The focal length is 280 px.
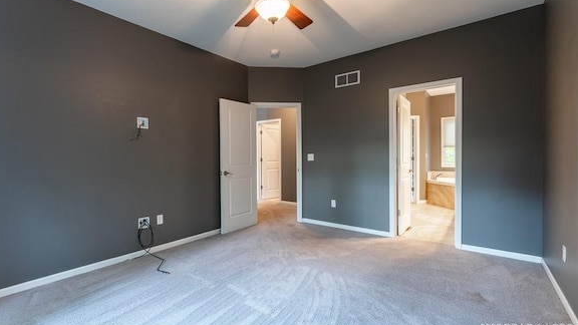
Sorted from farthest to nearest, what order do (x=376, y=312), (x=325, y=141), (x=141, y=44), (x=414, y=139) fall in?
1. (x=414, y=139)
2. (x=325, y=141)
3. (x=141, y=44)
4. (x=376, y=312)

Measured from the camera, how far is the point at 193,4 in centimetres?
261

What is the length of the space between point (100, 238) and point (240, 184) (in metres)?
1.91

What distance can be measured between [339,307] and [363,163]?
2.38 metres

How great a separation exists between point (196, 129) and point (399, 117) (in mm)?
2803

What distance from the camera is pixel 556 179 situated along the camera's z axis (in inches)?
92.9

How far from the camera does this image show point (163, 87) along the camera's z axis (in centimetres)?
327

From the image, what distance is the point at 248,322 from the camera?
1880 mm

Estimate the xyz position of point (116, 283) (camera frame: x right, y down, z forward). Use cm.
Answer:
(-152, 107, 240)

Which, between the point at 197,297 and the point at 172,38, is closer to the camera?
the point at 197,297

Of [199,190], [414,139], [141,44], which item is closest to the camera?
[141,44]

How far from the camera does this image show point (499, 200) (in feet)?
10.2

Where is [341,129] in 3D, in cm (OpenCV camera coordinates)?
(80, -50, 427)

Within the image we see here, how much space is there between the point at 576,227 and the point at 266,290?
2.19m

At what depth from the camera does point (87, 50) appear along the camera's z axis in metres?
2.61

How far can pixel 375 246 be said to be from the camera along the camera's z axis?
3475 millimetres

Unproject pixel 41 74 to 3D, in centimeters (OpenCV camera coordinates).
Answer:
(-217, -77, 233)

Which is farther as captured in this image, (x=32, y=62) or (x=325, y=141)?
(x=325, y=141)

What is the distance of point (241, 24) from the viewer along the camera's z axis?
100 inches

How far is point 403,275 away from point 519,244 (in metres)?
1.42

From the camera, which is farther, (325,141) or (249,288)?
(325,141)

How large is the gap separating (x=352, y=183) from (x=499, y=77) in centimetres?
213

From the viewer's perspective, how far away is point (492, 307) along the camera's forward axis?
2.10 m
